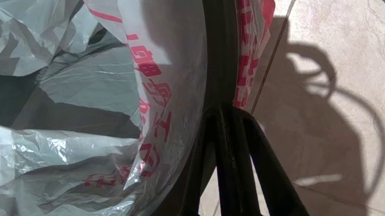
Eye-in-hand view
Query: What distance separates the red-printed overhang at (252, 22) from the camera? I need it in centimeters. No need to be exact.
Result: 13
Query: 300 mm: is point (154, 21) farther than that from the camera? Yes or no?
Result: No.
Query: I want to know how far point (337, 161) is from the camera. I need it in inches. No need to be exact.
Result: 16
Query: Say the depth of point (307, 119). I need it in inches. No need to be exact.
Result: 16
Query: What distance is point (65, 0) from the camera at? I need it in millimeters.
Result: 252
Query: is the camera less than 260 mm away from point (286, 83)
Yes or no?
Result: No.
